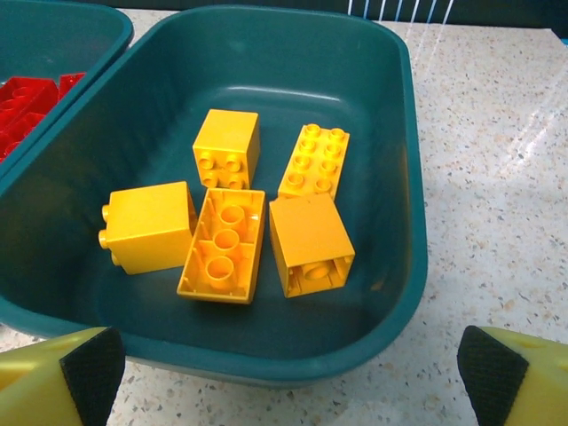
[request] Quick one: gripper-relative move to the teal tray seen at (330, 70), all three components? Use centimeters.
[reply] right by 3.0 cm, up by 5.6 cm and forward by 19.8 cm
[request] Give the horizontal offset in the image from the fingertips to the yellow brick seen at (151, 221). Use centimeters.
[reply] left by 6.5 cm
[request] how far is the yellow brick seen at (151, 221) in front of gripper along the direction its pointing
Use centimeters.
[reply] 7.8 cm
